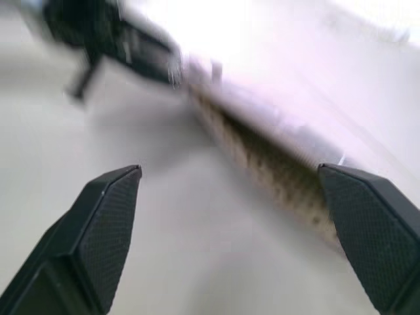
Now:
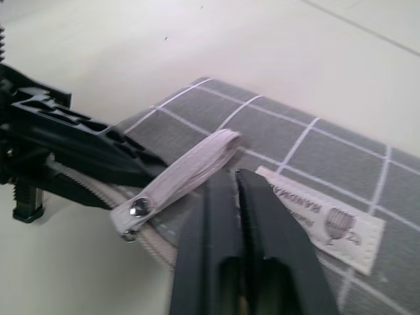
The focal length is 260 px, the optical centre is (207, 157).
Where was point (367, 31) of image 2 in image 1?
[337, 109]
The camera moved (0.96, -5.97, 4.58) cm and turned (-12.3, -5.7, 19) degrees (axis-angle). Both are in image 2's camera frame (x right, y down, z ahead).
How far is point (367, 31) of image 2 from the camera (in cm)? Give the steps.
Match in image 1: (337, 109)
Lens distortion: small
Without the rotation = (337, 109) rotated by (12.3, 5.7, -19) degrees = (347, -8)
Disparity in y = -8 − 31 = -39 px
Pixels from centre = -8 − 157 = -165 px
Depth = (focal length × move down − pixels from centre × move ahead) ÷ disparity = (260 × (-5.97) − (-165) × 4.58) ÷ (-39) = (-1552.2 − (-755.7)) ÷ (-39) = -796.5 ÷ (-39) = 20.4 cm
